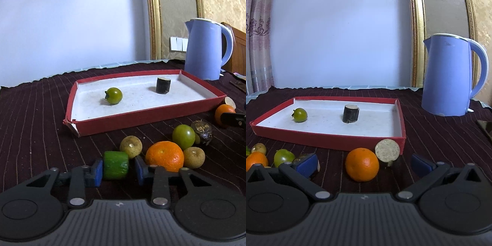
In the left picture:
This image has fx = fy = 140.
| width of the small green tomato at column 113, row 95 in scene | 3.5 cm |
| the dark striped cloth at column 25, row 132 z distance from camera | 22.9 cm |
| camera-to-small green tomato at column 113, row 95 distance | 27.3 cm |
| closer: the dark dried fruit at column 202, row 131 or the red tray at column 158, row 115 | the dark dried fruit |
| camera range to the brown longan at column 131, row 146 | 16.2 cm |
